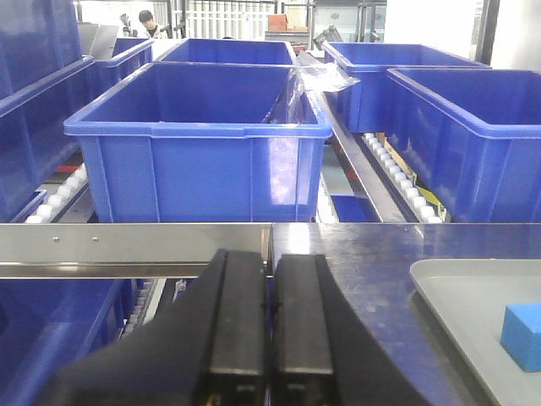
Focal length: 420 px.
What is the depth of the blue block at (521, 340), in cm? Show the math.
True size: about 4.6 cm
Edge pixels: (521, 304), (521, 366)
Apparent size = 366 - 304 = 62 px
Depth = focal length * true size / apparent size = 420 * 4.6 / 62 = 31.2 cm
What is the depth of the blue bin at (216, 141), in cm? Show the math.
True size: about 33.1 cm
Edge pixels: (80, 142), (324, 141)
Apparent size = sqrt((324 - 80)^2 + (142 - 141)^2) = 244 px
Depth = focal length * true size / apparent size = 420 * 33.1 / 244 = 57.0 cm
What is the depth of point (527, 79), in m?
0.969
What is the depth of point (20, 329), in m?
1.001
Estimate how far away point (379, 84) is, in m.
1.017
